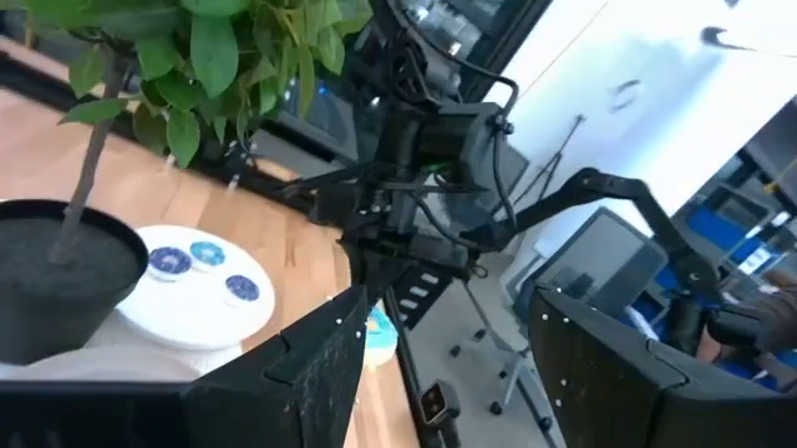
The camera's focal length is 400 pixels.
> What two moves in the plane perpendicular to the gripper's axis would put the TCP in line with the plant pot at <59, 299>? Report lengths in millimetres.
261 millimetres left and 92 millimetres down.
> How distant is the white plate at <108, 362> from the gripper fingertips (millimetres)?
377 millimetres.
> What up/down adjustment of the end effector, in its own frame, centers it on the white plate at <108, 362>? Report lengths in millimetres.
177 millimetres down.
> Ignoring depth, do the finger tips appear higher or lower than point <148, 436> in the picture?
Higher.
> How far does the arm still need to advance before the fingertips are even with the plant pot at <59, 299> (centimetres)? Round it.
16 centimetres.
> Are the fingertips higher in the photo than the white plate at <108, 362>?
Yes.
